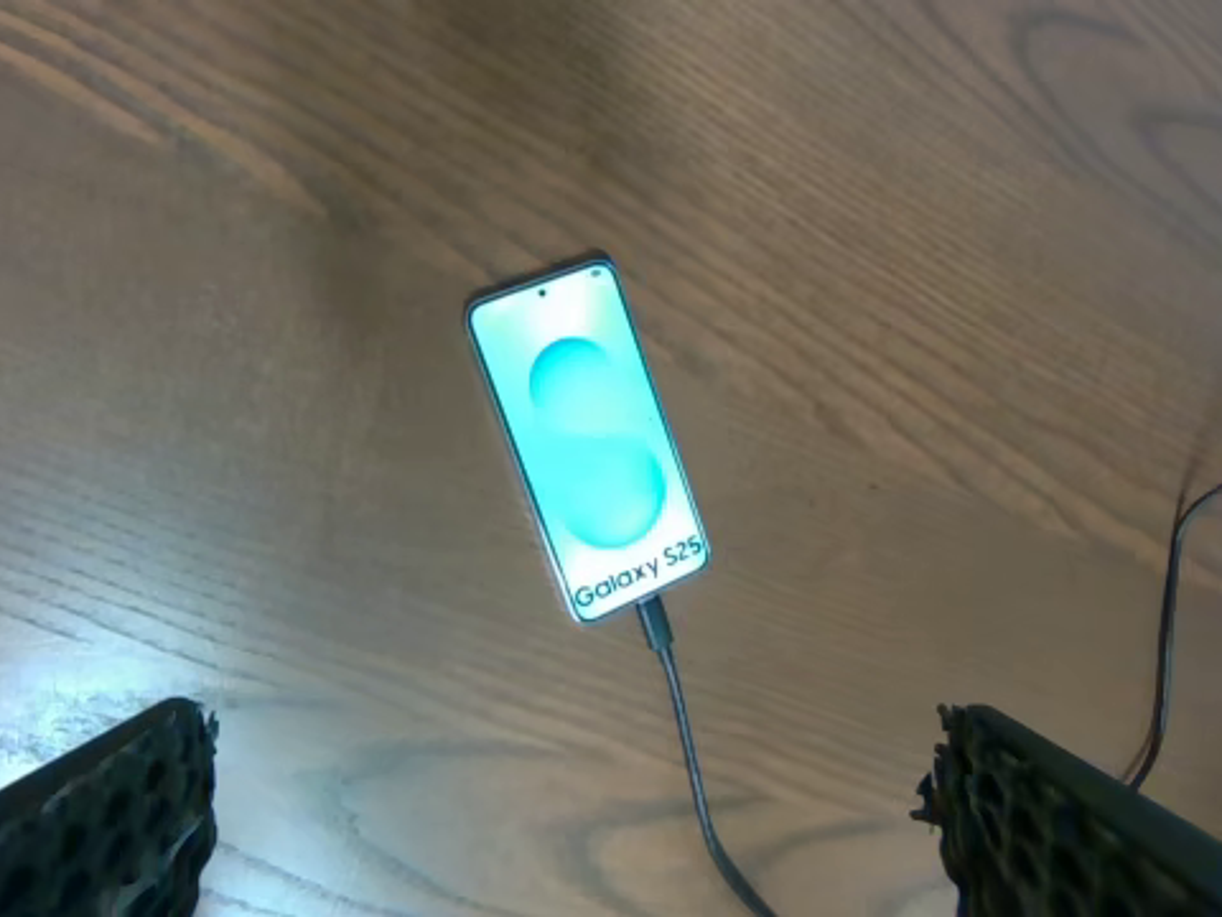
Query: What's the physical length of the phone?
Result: The true length of the phone, not its pixel size, is 14.7 cm.
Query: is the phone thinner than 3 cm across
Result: no
